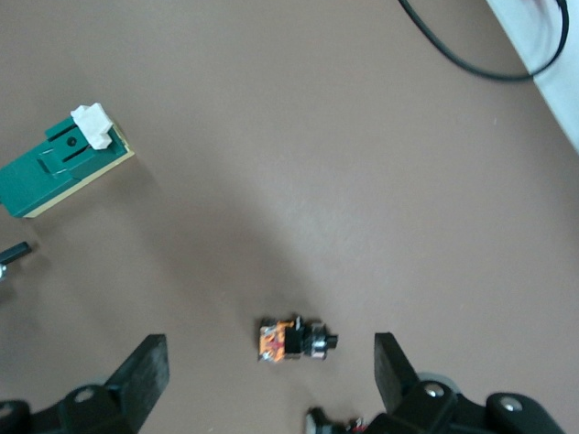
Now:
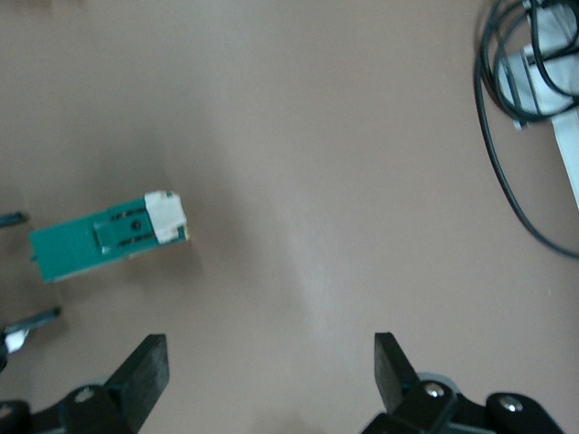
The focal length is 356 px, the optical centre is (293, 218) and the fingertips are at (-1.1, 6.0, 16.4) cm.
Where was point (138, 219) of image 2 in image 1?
[72, 135]
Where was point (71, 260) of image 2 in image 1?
[28, 191]
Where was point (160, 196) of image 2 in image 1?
[83, 108]
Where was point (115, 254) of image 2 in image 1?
[65, 175]
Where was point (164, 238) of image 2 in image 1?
[97, 144]
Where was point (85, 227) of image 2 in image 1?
[31, 159]
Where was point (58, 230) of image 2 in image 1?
[9, 168]
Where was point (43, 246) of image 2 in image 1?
[1, 185]
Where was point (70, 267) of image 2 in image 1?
[29, 199]
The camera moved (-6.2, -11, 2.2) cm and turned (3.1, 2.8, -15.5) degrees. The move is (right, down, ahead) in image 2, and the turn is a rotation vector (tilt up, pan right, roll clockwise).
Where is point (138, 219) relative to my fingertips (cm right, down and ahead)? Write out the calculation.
Same point in image 1: (72, 135)
Lens distortion: small
Without the rotation = (72, 135) rotated by (-3.1, -2.8, 15.5) degrees = (80, 94)
Shift in y = 94 - 219 = -125 px
Pixels from centre = 94 - 218 = -124 px
Depth = (focal length * move down - pixels from centre * move ahead) / shift = (356 * (-11) - (-124) * 2.2) / (-125) = (-3916 - (-272.8)) / (-125) = -3643.2 / (-125) = 29.1 cm
Right of the camera = (x - centre x) * depth / focal length = (138 - 293) * 29.1 / 356 = -12.7 cm
Down from the camera = (y - centre y) * depth / focal length = (219 - 218) * 29.1 / 356 = 0.1 cm
Offset = (right, down, depth) - fingertips = (-12.7, 0.1, 29.1) - (-1.1, 6.0, 16.4) = (-11.6, -5.9, 12.7) cm
Between the fingers? no
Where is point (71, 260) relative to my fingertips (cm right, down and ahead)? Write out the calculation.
Same point in image 1: (28, 191)
Lens distortion: small
Without the rotation = (28, 191) rotated by (-3.1, -2.8, 15.5) degrees = (17, 135)
Shift in y = 135 - 260 = -125 px
Pixels from centre = 135 - 218 = -83 px
Depth = (focal length * move down - pixels from centre * move ahead) / shift = (356 * (-11) - (-83) * 2.2) / (-125) = (-3916 - (-182.6)) / (-125) = -3733.4 / (-125) = 29.9 cm
Right of the camera ≈ -18.9 cm
Down from the camera ≈ 3.6 cm
Offset = (right, down, depth) - fingertips = (-18.9, 3.6, 29.9) - (-1.1, 6.0, 16.4) = (-17.8, -2.4, 13.5) cm
Between the fingers? no
